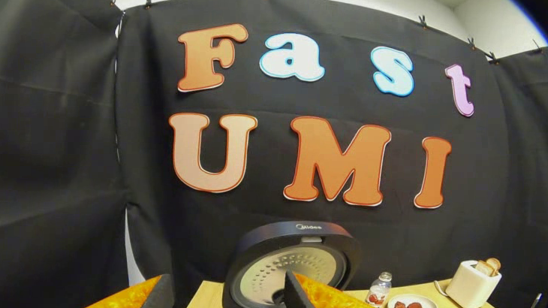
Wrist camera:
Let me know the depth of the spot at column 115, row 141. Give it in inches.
About 32.0 inches.

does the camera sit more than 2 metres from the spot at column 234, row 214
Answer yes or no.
no

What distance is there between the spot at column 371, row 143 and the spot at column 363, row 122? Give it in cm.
Around 8.5 centimetres, point to point.

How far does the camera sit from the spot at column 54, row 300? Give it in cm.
32.9 centimetres from the camera.

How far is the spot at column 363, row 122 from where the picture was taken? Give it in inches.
31.2 inches or so.

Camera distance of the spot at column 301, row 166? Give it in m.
That's 0.798 metres.

